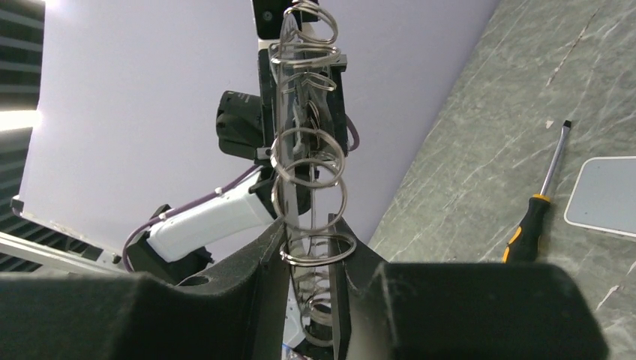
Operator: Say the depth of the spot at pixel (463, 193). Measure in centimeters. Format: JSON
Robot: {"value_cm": 52.5}
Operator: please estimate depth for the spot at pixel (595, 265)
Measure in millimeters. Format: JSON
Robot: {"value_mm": 294}
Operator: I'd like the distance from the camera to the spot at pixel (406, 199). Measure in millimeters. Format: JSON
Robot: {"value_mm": 712}
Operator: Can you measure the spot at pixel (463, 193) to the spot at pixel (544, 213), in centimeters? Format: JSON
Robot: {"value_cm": 17.0}
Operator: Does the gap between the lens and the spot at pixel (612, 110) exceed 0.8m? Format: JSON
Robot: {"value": false}
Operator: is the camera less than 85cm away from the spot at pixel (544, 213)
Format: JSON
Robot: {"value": true}
